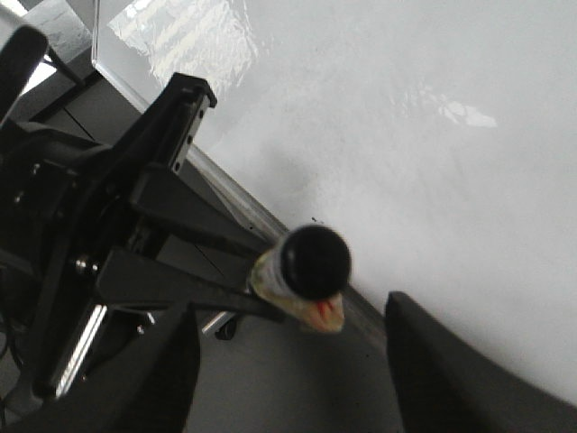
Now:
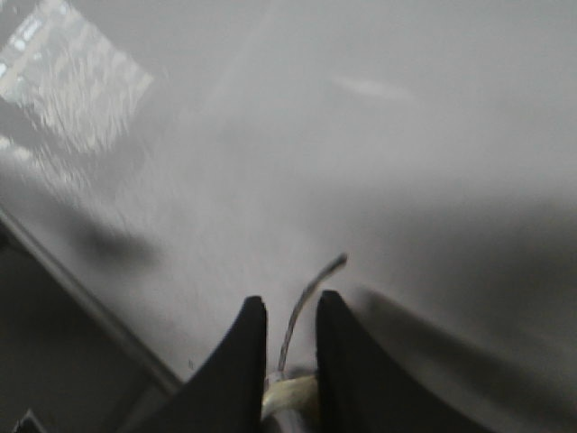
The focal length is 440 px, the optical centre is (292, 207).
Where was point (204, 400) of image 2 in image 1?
on the gripper
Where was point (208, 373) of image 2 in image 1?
on the gripper
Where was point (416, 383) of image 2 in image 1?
on the gripper
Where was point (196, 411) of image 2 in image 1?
on the gripper
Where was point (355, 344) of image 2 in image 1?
on the gripper
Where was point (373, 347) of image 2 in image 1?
on the gripper
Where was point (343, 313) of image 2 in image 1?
on the gripper
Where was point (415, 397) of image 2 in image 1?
on the gripper
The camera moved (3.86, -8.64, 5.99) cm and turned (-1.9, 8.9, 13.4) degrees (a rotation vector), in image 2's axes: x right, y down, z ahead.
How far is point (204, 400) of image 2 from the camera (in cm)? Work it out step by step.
Match in image 1: it moves with the camera, so can't triangulate
Depth ≈ 6.9 cm
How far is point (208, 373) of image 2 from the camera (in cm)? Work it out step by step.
Match in image 1: it moves with the camera, so can't triangulate
Depth ≈ 7.8 cm
